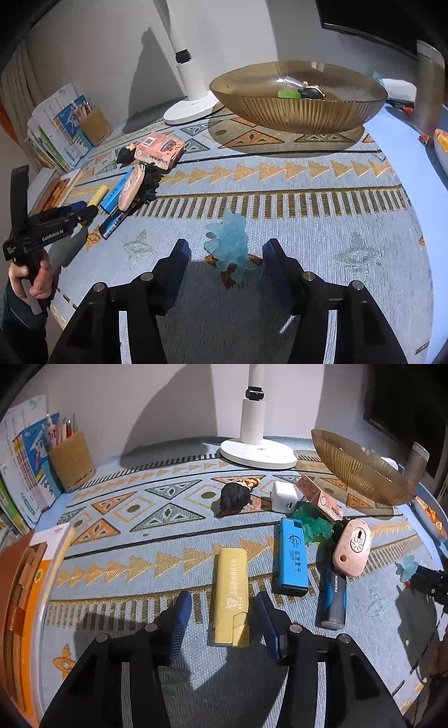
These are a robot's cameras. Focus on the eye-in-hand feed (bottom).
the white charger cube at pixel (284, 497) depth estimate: 17.2 centimetres.
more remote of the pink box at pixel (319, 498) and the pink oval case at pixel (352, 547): The pink box.
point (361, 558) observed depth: 11.6 centimetres.
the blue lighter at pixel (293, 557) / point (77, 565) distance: 22.1 centimetres.
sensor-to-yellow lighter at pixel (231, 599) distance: 11.6 centimetres.
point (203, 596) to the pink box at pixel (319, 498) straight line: 14.2 centimetres.
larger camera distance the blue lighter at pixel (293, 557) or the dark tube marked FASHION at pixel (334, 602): The blue lighter.
